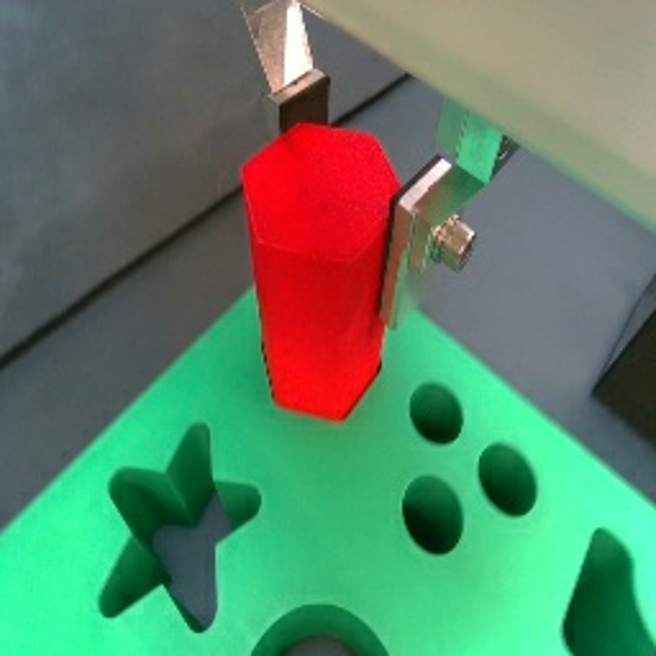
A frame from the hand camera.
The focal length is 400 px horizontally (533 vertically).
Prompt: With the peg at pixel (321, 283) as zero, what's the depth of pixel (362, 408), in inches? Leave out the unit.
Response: 2.0

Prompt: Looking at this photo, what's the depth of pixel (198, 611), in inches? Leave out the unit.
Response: 6.8

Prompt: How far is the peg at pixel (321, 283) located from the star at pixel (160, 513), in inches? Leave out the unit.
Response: 4.9

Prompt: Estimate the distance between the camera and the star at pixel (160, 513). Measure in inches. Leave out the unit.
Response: 7.1

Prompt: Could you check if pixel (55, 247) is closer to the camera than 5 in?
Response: nope

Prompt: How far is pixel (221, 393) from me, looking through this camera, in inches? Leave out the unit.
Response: 6.5

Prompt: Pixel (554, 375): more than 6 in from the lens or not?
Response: yep

